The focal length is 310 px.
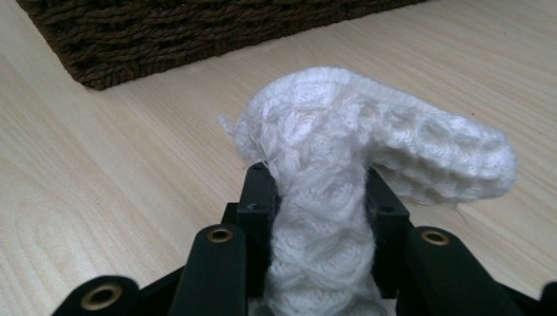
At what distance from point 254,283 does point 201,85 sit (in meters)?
0.15

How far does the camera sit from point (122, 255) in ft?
0.45

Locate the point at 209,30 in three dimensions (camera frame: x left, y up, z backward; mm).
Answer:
(43, 79, -194)

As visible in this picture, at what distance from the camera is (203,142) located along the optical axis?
0.17 metres

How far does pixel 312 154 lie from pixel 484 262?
12.0 centimetres

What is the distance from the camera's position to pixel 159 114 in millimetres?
180

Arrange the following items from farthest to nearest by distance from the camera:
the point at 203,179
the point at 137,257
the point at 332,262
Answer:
1. the point at 203,179
2. the point at 137,257
3. the point at 332,262

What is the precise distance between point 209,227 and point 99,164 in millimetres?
117

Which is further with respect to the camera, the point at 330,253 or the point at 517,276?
the point at 517,276

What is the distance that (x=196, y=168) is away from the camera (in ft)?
0.53

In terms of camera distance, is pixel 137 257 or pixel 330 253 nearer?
pixel 330 253

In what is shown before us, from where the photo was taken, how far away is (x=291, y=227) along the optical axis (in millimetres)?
72

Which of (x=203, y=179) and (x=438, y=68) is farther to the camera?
(x=438, y=68)

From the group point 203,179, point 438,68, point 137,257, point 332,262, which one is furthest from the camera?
point 438,68

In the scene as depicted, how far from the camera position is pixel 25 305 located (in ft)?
0.41

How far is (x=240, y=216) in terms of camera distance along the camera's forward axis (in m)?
0.07

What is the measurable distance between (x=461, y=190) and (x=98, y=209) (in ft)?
0.50

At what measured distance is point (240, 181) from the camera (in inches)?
6.32

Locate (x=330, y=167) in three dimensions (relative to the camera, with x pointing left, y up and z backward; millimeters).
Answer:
(-13, -2, -78)

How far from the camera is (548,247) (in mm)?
151

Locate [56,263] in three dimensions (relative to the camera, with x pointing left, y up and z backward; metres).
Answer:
(0.096, -0.046, -0.133)

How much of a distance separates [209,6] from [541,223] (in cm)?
21.4

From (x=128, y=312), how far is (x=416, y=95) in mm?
201
